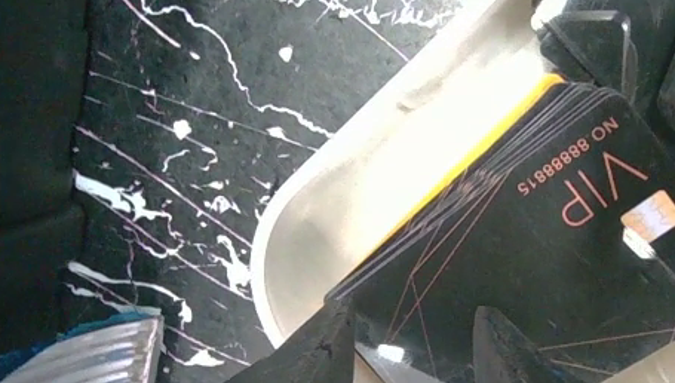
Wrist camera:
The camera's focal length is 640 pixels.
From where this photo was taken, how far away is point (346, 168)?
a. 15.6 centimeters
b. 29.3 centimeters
a

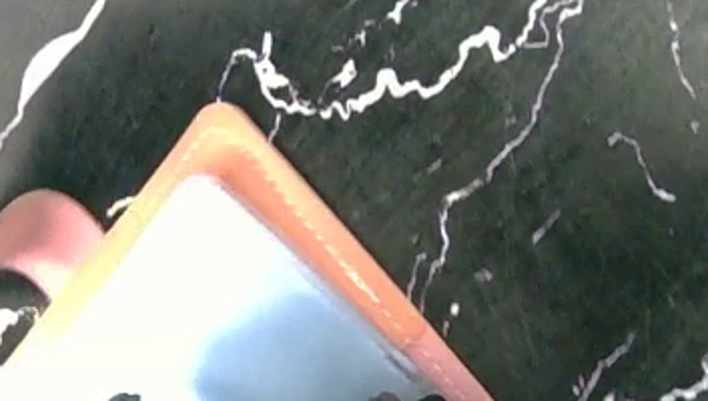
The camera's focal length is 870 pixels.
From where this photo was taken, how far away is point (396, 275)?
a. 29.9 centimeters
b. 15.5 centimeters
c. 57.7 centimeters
b

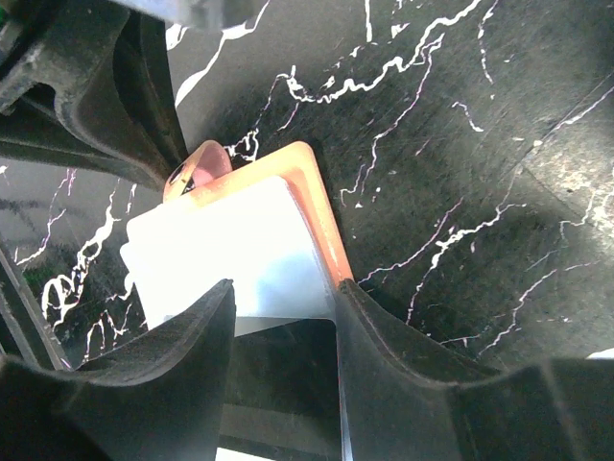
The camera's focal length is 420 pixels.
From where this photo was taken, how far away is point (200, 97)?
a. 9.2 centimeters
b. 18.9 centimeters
b

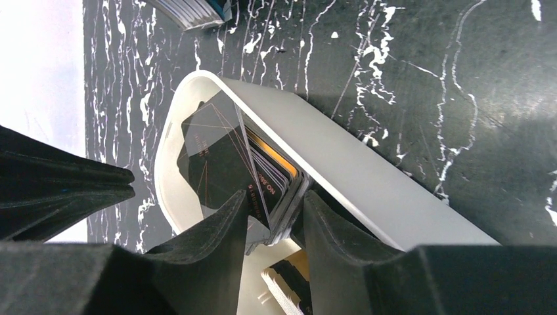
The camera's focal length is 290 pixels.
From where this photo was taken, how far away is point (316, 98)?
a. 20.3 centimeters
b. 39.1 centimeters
a

